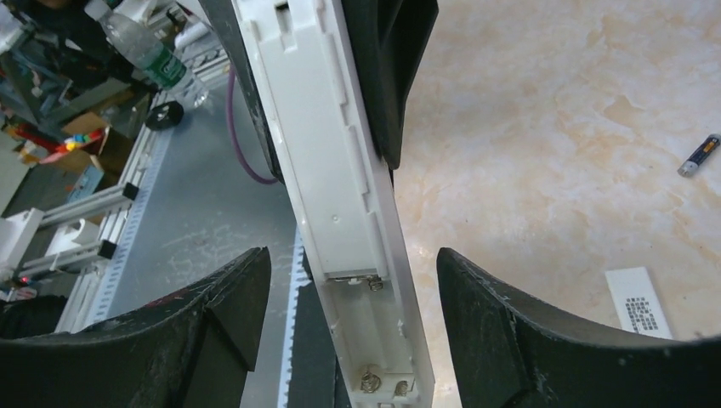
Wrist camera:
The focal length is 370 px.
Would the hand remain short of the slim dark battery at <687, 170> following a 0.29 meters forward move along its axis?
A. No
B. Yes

A.

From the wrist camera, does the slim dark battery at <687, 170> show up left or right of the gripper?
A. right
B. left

A.

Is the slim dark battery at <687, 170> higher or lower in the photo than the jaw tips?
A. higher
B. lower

A.

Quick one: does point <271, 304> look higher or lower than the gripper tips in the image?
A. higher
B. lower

B.

